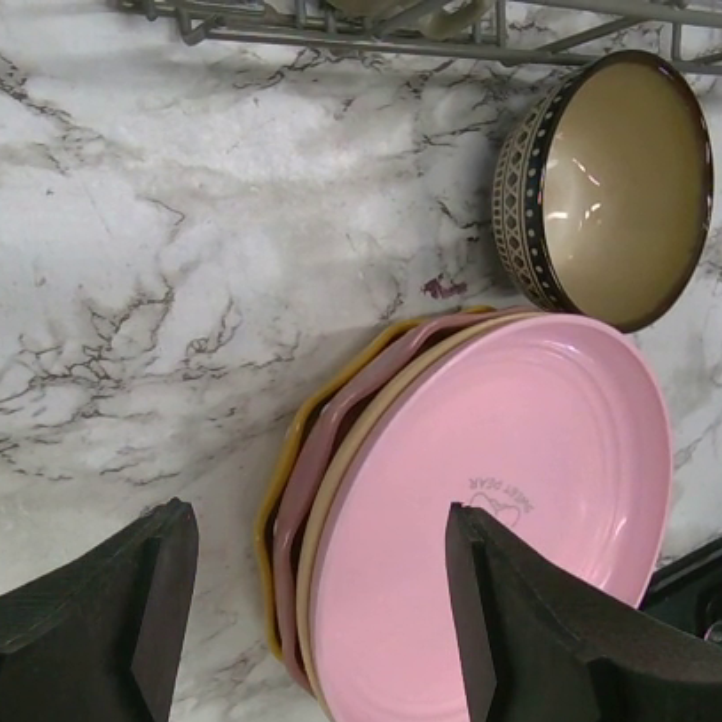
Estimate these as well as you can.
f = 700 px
Does the dish rack at (698,43) appear to the left or to the right of the pink plate at (536,426) in the frame? Answer: right
Which vertical direction in the frame gets the dish rack at (698,43) over to the pink plate at (536,426)? Answer: down
The brown bowl at (604,172) doesn't move. Which direction in the frame, up or down, does the pink plate at (536,426) have to travel to reach it? Answer: up
Judging by the photo, is the brown bowl at (604,172) left of the gripper fingertips or right of them? Answer: right
If the camera-carrying gripper advances 200mm, do the fingertips stop short of the point even with the dish rack at (698,43)? Answer: Yes.
